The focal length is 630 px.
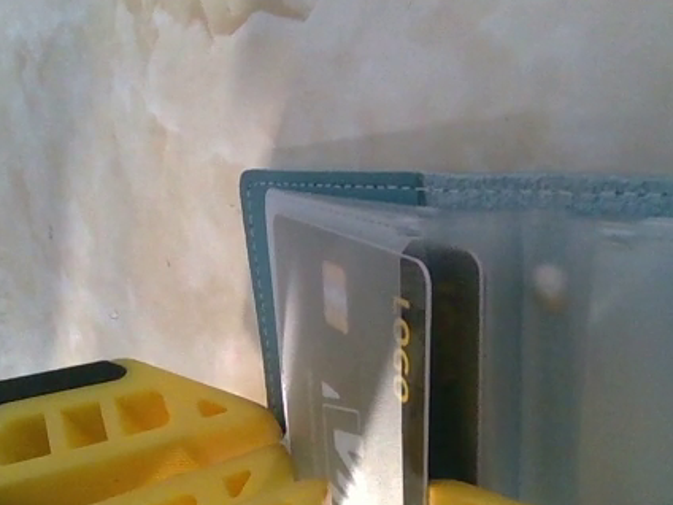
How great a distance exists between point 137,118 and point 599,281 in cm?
14.5

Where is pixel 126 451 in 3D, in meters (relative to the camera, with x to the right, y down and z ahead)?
(-0.041, 0.039, 0.123)

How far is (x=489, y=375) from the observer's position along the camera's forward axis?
0.312ft

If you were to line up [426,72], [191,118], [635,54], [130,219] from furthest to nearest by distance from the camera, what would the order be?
[130,219], [191,118], [426,72], [635,54]

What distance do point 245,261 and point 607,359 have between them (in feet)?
0.31

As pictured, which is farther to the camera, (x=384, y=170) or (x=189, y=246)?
(x=189, y=246)

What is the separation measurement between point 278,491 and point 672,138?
0.231ft

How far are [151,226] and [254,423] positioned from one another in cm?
7.9

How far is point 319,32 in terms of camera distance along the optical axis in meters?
0.13

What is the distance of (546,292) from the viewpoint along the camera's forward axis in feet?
0.30

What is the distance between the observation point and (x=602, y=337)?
0.09 m

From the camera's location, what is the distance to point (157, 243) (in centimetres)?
18.9

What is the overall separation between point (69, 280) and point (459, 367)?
7.87 inches

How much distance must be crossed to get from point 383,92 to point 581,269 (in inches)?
1.96

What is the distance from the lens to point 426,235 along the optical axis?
0.298 ft

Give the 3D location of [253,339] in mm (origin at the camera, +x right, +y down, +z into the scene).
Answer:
(-21, 22, 159)

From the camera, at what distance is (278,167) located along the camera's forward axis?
0.465 feet

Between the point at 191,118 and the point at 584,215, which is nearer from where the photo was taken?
the point at 584,215

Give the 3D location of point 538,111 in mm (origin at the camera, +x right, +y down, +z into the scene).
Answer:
(31, -21, 93)

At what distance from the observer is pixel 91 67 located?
0.672 feet

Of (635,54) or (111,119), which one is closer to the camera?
(635,54)

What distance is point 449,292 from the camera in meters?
0.09

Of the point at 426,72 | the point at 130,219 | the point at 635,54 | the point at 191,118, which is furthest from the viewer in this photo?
the point at 130,219
